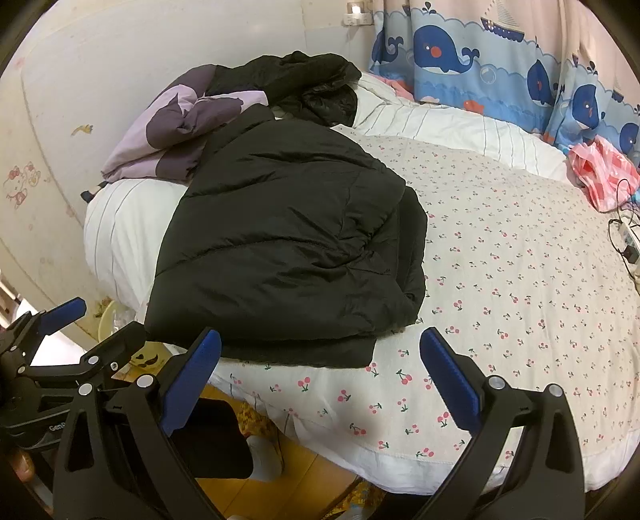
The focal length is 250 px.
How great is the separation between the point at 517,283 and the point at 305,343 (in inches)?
15.28

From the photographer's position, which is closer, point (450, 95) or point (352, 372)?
point (352, 372)

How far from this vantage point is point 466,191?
0.519m

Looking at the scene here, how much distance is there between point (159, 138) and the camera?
37.5 centimetres

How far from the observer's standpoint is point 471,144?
69.6cm

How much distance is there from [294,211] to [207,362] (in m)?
0.182

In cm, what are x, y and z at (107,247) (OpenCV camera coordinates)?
(-46.3, -3.3, 39.6)

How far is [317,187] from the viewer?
0.275 metres

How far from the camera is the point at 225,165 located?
0.316 meters

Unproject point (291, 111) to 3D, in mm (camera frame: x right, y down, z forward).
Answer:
(-93, -574, 800)

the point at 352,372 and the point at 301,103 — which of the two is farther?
the point at 301,103

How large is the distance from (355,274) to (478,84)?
4.150ft

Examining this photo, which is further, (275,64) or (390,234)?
(275,64)

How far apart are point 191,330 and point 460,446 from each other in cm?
33.6

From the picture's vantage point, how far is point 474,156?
0.659 meters

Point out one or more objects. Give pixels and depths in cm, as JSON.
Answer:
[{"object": "cherry-print sheet", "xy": [520, 280], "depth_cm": 33.6}]

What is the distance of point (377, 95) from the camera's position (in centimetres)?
89.6

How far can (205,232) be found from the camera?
249mm
